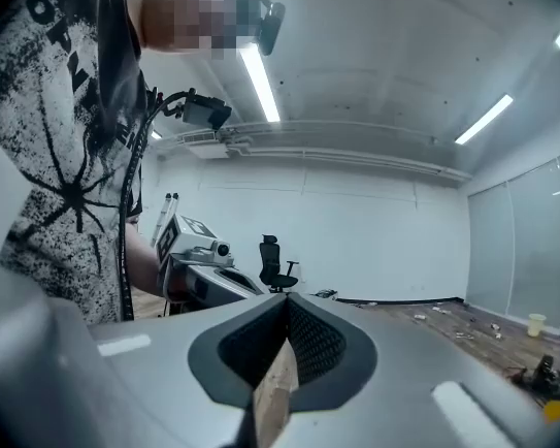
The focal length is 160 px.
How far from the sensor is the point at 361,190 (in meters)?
2.986

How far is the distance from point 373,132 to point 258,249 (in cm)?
361.3

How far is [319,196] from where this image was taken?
3167mm

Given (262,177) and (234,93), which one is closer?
(234,93)

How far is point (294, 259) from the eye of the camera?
3.110 meters

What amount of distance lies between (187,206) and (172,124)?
2158mm

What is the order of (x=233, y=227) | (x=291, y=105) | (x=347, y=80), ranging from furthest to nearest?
(x=233, y=227) > (x=291, y=105) > (x=347, y=80)

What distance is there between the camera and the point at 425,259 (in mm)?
2499

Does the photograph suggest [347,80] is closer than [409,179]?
Yes

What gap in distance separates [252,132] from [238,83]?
3.455ft

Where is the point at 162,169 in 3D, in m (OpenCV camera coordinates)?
(-3.927, -1.762, 4.366)

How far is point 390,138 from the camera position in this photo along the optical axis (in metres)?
2.799

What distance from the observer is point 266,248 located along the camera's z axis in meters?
2.839

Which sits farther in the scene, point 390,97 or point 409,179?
point 409,179

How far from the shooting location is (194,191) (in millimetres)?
3909

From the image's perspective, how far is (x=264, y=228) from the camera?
10.944 feet

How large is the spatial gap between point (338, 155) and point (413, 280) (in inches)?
117.58

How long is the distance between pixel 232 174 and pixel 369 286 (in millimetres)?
3978

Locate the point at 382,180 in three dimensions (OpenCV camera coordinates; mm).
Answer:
(2206, -945, 2916)

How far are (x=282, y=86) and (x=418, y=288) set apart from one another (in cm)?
481.6

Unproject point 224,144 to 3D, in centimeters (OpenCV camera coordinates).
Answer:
(-123.8, -174.5, 311.0)

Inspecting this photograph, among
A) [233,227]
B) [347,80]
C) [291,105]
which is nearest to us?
[347,80]

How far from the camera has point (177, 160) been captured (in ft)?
13.950
